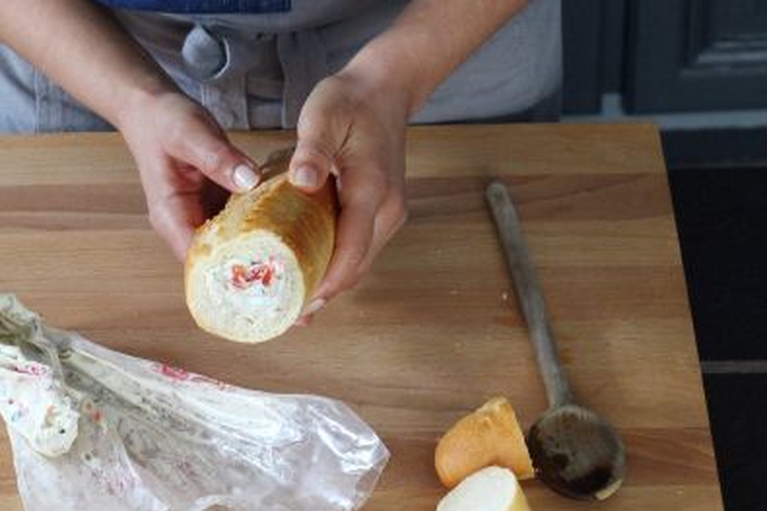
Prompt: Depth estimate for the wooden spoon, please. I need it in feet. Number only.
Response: 4.8

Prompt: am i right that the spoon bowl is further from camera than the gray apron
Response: no

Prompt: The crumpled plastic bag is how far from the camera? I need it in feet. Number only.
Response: 4.9

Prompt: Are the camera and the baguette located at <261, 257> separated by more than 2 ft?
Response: yes

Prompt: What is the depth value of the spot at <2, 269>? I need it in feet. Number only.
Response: 5.2

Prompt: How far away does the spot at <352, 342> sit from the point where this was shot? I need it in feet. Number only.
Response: 5.0

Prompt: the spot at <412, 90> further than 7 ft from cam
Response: no

